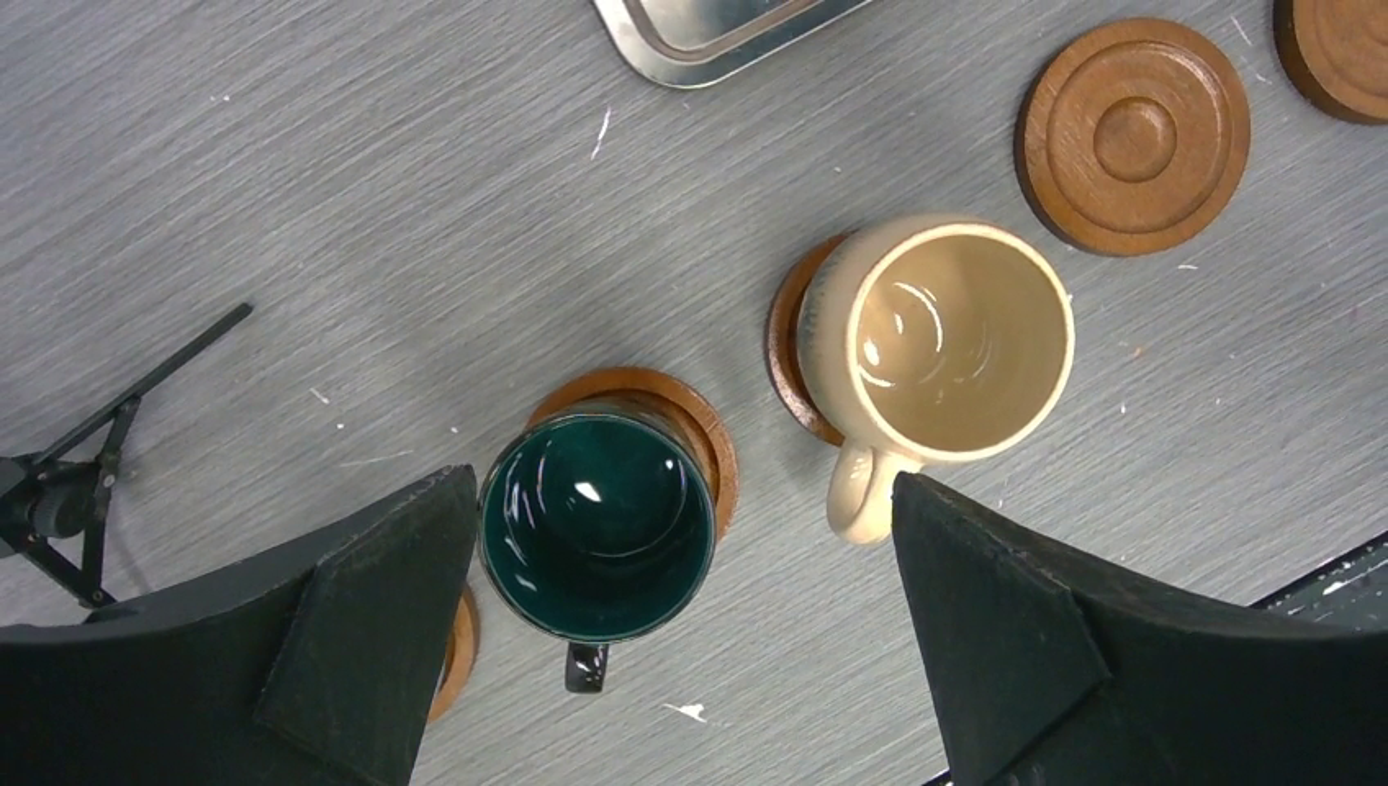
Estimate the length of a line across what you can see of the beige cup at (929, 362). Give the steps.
Physical span ≈ 13.0 cm
Edges: (795, 414), (1071, 309)
Span in the image = √((1071 - 795)² + (414 - 309)²) = 295 px
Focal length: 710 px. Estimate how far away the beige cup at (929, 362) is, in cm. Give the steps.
Depth = focal length × physical span / span in the image = 710 × 13.0 / 295 = 31.3 cm
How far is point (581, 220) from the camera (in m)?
0.34
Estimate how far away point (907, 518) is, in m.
0.14
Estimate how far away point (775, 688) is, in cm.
36.9
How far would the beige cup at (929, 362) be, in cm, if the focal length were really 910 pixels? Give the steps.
Depth = focal length × physical span / span in the image = 910 × 13.0 / 295 = 40.1 cm
